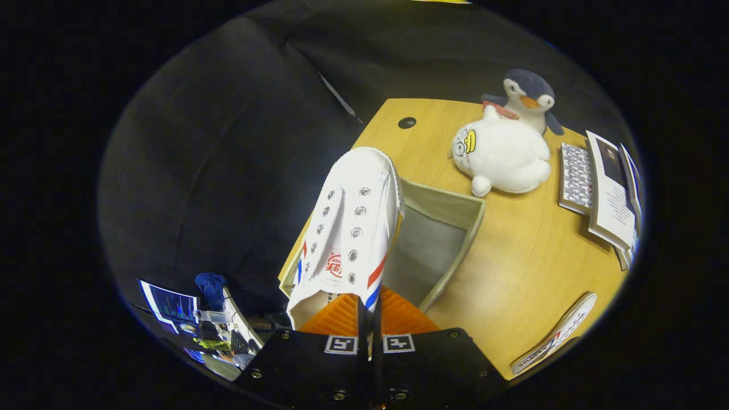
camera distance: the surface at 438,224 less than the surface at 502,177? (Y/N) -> N
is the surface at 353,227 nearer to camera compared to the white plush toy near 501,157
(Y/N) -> Y
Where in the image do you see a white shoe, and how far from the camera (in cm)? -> 350,228, 13.8 centimeters
